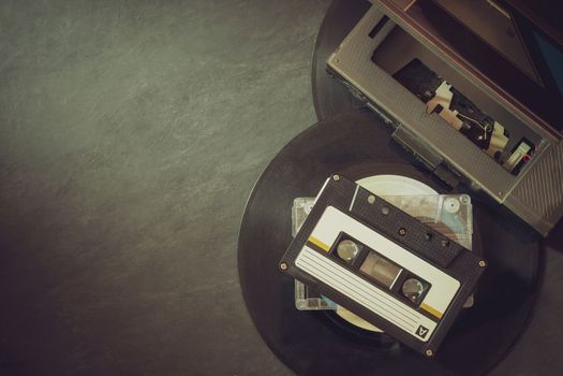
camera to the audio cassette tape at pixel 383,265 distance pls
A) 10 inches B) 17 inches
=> B
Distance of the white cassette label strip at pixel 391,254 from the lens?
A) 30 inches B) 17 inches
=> B
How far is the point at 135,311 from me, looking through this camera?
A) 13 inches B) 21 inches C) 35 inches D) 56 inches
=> B
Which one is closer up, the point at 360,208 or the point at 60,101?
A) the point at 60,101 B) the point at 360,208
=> B
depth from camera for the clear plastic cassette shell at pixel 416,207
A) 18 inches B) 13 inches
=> A
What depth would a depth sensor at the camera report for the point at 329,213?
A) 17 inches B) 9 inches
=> A
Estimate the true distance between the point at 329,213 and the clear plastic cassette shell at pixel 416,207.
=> 2 inches
